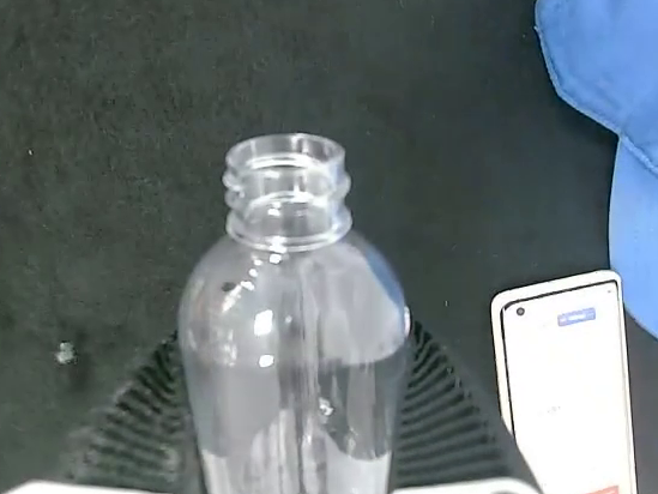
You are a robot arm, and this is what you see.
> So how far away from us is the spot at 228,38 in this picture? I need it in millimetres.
239 millimetres.
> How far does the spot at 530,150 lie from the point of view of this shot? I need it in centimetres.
27.7 centimetres.
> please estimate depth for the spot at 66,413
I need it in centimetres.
23.4 centimetres.
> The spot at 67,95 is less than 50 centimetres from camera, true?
Yes.
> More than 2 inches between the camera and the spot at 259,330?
Yes.
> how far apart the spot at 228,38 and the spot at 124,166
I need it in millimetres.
71 millimetres.
